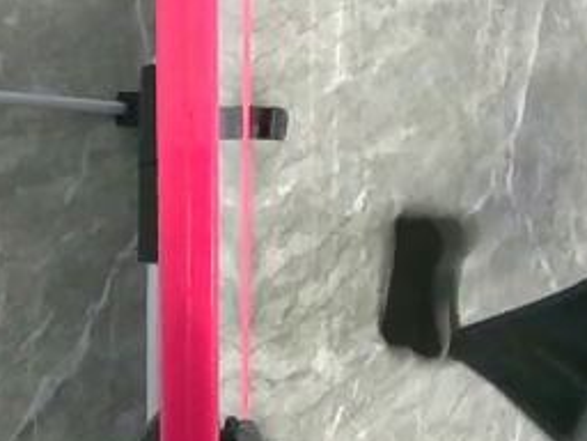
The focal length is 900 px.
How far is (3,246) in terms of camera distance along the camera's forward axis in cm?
32.3

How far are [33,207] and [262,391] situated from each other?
0.14 meters

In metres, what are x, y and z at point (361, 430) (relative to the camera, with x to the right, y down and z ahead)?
(0.034, 0.106, 0.448)

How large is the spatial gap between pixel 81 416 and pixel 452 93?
0.26 meters

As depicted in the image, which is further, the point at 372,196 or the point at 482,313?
the point at 482,313

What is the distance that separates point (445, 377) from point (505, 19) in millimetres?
200

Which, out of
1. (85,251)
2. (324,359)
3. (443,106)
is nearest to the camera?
(85,251)

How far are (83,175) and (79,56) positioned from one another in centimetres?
4.4

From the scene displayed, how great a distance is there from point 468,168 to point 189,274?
0.42 m

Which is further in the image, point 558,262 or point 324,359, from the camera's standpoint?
point 558,262

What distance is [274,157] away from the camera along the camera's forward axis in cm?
40.9

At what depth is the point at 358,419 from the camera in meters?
0.45

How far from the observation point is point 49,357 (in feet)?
1.10

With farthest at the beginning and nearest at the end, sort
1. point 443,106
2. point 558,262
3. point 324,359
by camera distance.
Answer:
point 558,262 → point 443,106 → point 324,359

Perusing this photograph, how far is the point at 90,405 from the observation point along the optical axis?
0.35 m

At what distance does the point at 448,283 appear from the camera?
0.44m

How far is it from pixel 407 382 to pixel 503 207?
0.395 ft

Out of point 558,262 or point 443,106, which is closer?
point 443,106

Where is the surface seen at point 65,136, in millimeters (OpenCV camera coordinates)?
(-86, -31, 340)

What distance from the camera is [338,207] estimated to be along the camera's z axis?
43.5 centimetres

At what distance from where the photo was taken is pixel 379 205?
0.45 m

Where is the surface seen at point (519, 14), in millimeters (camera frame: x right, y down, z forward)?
(126, -113, 527)

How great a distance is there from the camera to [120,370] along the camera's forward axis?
35.6 cm
